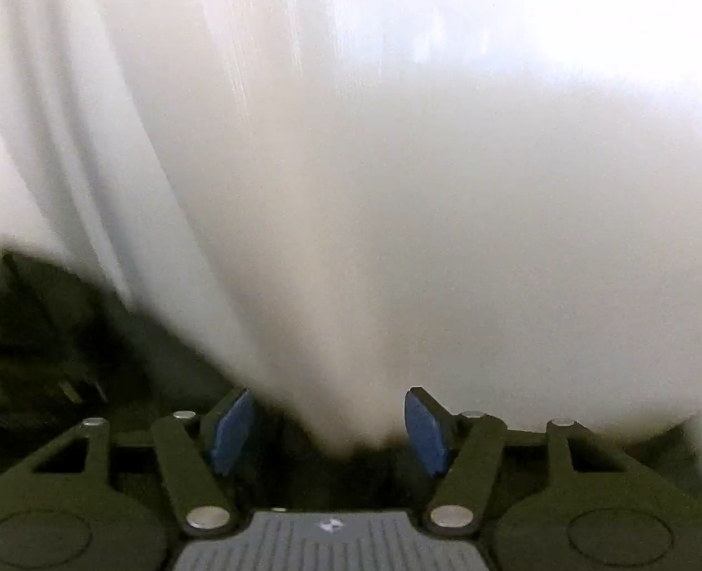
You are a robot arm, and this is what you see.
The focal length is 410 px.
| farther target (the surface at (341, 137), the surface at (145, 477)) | the surface at (341, 137) |
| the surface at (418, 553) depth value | 48 millimetres |
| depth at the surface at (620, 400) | 162 millimetres |
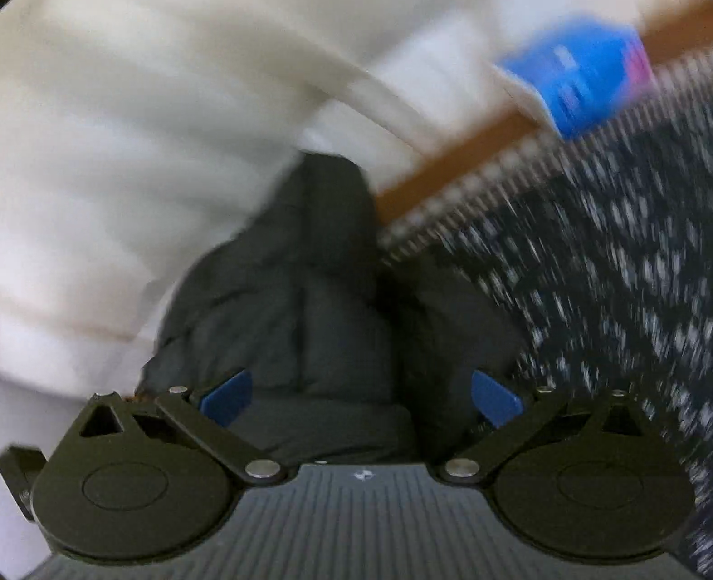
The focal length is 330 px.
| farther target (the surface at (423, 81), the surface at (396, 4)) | the surface at (423, 81) |
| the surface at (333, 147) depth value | 392 millimetres |
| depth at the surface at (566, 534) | 34 millimetres |
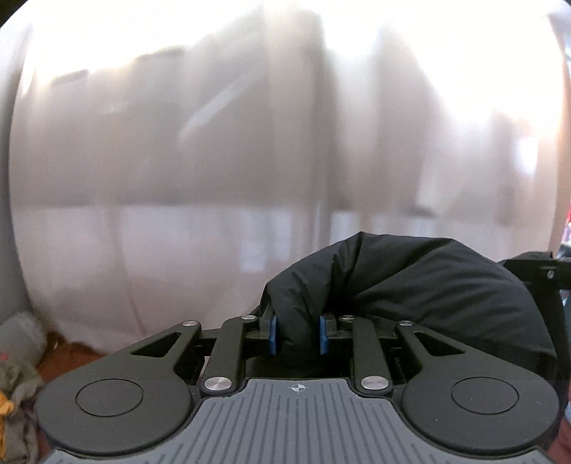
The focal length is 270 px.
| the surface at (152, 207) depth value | 582 millimetres |
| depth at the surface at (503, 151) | 579 millimetres |
